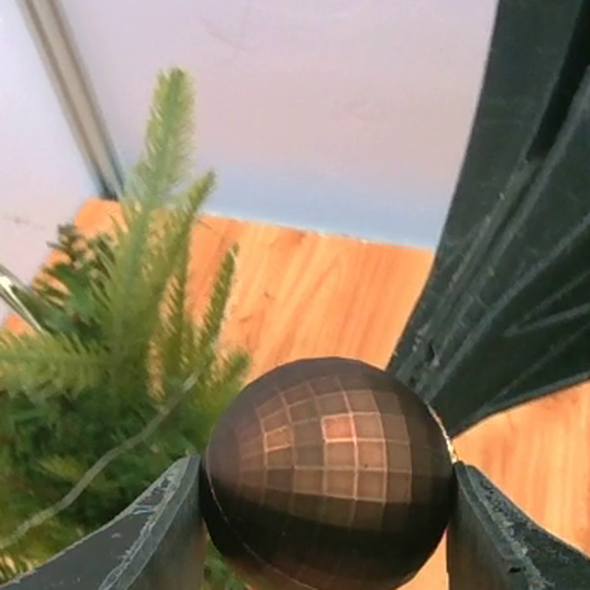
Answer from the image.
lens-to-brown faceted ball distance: 124 millimeters
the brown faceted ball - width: 45 millimeters
